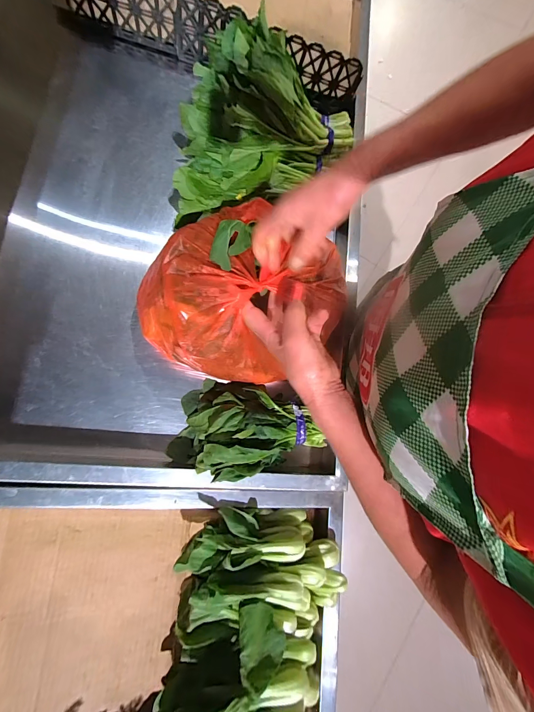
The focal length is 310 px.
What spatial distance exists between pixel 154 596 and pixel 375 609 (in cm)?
159.8

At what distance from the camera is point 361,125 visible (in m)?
0.703

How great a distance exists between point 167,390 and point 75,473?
170mm

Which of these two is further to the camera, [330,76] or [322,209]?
[330,76]

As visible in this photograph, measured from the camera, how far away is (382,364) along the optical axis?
255 mm

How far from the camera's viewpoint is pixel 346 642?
57.17 inches

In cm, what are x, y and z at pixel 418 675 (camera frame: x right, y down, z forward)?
(64.9, 134.2, 141.7)

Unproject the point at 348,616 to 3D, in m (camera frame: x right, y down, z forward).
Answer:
(0.392, 1.213, 1.562)

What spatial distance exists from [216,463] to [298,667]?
0.278 meters

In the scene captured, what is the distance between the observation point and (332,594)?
0.490 m

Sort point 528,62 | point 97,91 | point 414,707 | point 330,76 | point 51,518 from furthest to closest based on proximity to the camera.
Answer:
point 414,707 → point 330,76 → point 97,91 → point 51,518 → point 528,62

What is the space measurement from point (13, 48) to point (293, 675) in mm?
1121

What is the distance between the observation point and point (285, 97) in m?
0.491

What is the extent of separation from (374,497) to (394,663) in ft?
5.469

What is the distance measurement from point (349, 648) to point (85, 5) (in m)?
2.192

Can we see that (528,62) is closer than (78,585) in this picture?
Yes

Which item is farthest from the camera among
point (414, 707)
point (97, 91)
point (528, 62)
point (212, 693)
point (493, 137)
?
point (414, 707)

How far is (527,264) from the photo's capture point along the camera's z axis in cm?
15.5

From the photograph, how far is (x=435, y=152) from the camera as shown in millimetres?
310

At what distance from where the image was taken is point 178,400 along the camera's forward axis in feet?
1.824

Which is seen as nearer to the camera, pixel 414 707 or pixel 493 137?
pixel 493 137

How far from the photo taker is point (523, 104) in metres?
0.270

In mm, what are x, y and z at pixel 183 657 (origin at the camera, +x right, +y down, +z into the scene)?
(-109, 398, 454)
